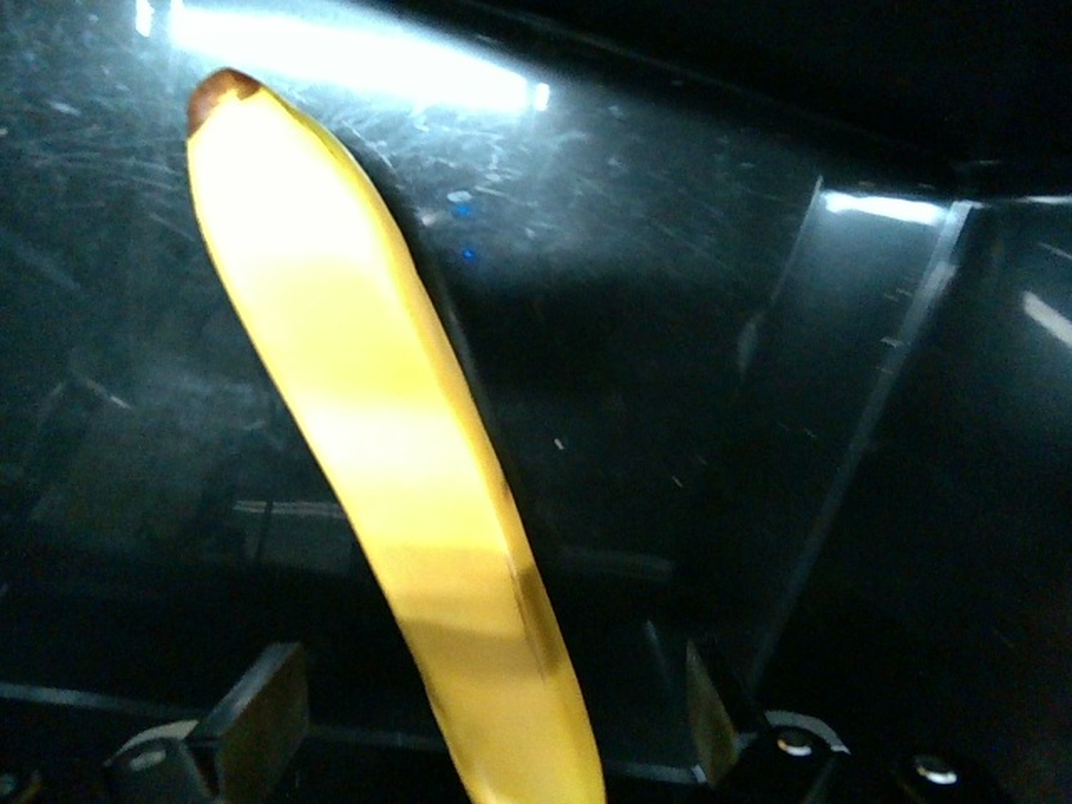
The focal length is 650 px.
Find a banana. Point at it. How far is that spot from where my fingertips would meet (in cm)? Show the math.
Where the fingertips would meet: at (500, 654), depth ~ 16.4 cm
Banana: at (392, 451), depth ~ 15.5 cm
Ahead = object depth - fingertip depth = 15.5 - 16.4 = -0.9 cm
Right of the fingertips ~ -2.5 cm
Down from the fingertips ~ -5.2 cm
Straight-line distance = sqrt(ahead**2 + right**2 + down**2) = sqrt((-0.9)**2 + (-2.5)**2 + (-5.2)**2) = 5.8 cm
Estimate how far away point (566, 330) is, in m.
0.182
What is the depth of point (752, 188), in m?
0.172
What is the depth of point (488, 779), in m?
0.183
